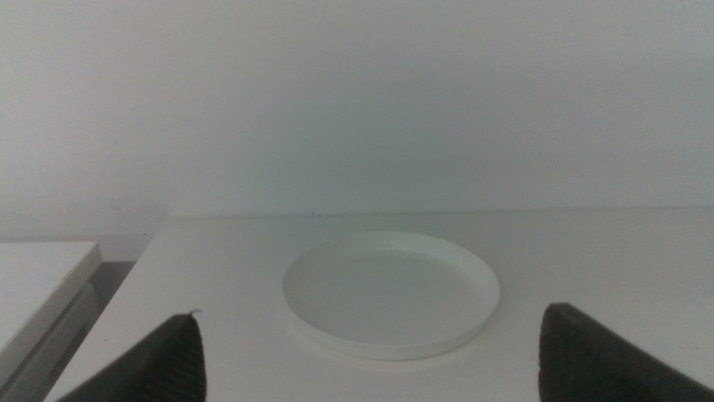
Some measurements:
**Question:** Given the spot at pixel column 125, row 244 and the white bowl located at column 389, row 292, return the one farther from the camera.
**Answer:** In this photo, of the spot at pixel column 125, row 244 and the white bowl located at column 389, row 292, the more distant one is the spot at pixel column 125, row 244.

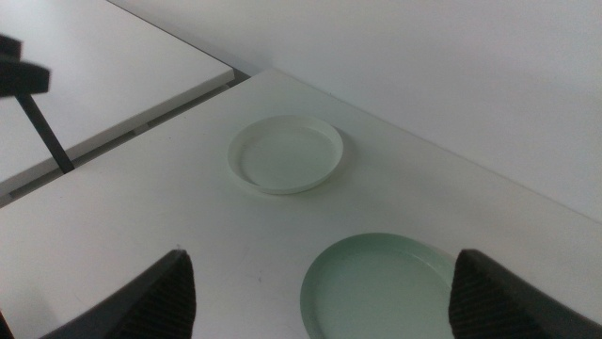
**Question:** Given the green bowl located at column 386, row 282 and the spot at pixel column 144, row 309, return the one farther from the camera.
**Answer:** In this photo, of the green bowl located at column 386, row 282 and the spot at pixel column 144, row 309, the more distant one is the green bowl located at column 386, row 282.

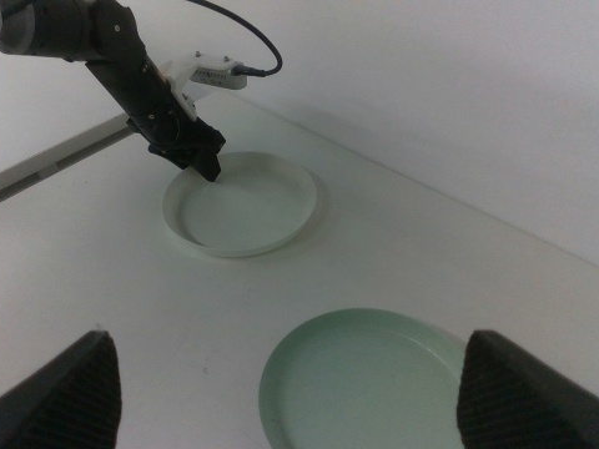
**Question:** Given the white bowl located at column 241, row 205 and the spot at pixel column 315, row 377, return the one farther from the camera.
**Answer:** In this photo, of the white bowl located at column 241, row 205 and the spot at pixel column 315, row 377, the more distant one is the white bowl located at column 241, row 205.

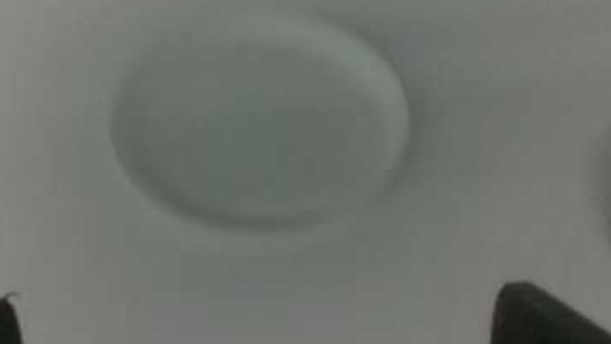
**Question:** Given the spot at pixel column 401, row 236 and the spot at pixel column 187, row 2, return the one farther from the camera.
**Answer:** In this photo, of the spot at pixel column 401, row 236 and the spot at pixel column 187, row 2, the more distant one is the spot at pixel column 187, row 2.

